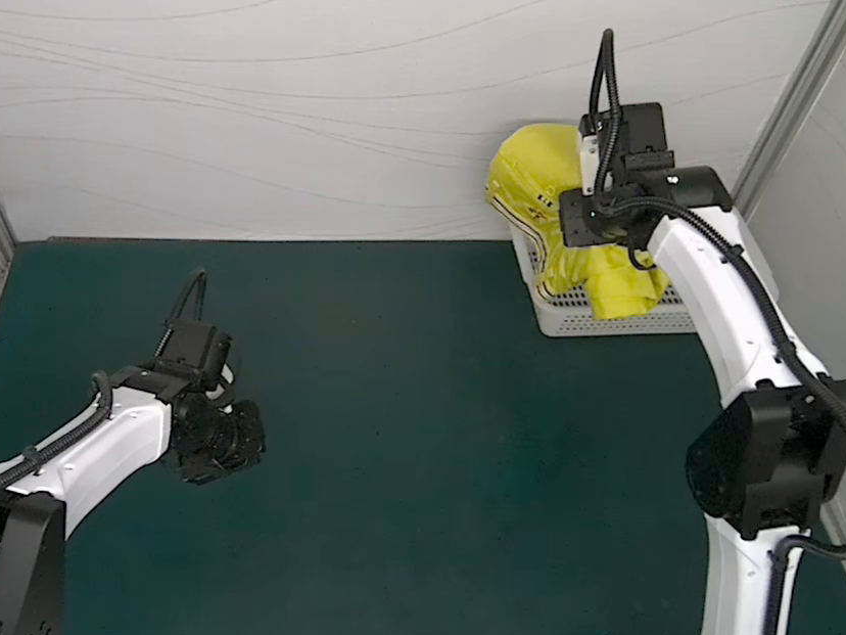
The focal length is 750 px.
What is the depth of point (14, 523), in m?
0.463
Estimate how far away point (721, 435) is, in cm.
57.3
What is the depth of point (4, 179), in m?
1.162
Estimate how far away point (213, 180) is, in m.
1.152
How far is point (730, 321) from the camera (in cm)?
58.9
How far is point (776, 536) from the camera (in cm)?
59.3
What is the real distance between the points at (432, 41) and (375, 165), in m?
0.222
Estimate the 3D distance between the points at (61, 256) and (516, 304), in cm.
74.6
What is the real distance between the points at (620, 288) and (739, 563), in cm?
36.0
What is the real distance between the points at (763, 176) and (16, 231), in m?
1.188
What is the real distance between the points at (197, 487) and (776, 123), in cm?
94.3
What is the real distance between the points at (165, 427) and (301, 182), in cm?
60.3
